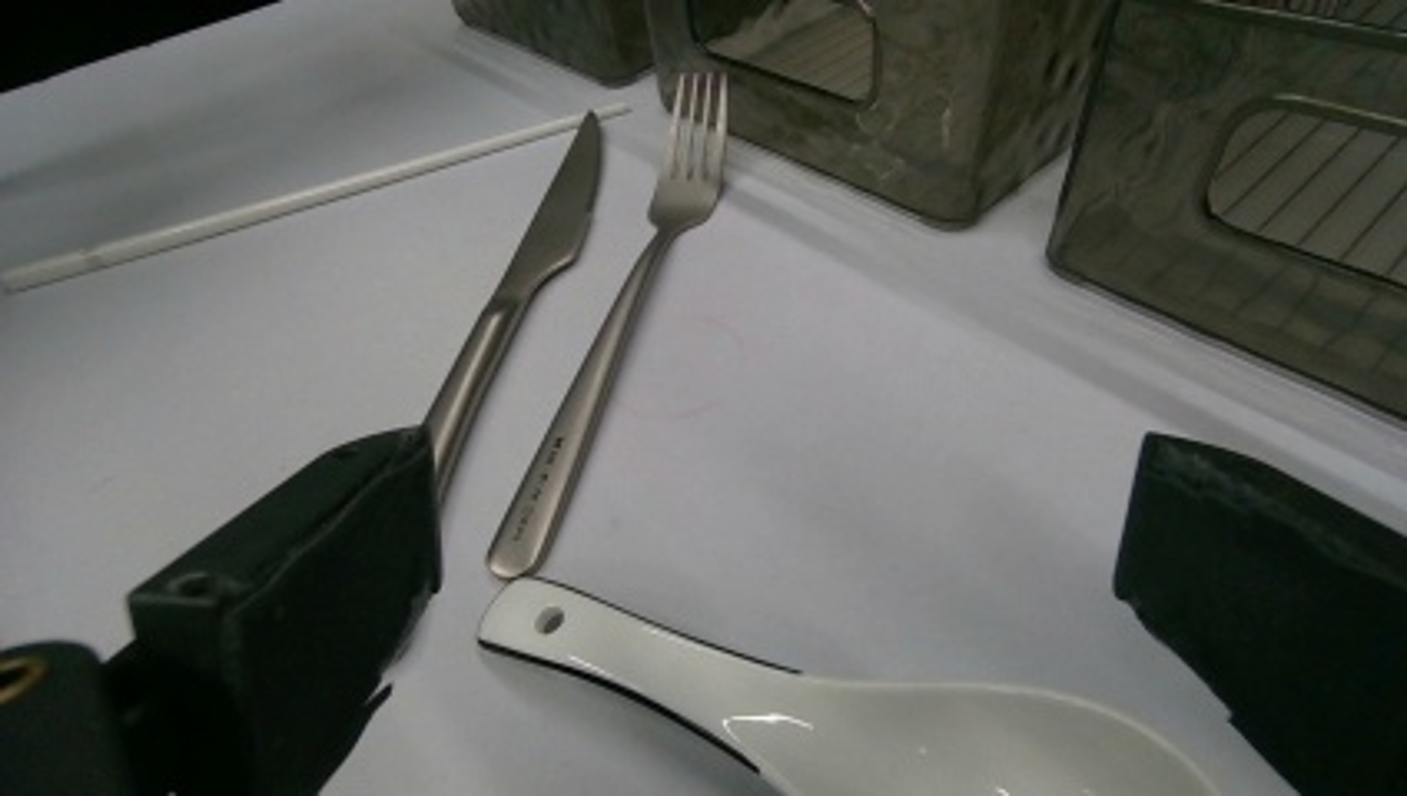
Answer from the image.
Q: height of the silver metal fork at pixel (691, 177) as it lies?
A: About 1.9 centimeters.
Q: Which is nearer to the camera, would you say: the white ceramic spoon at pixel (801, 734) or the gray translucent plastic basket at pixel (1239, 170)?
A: The white ceramic spoon.
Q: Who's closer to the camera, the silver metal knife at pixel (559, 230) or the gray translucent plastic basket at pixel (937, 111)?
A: The gray translucent plastic basket.
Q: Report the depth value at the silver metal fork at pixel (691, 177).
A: About 25.9 centimeters.
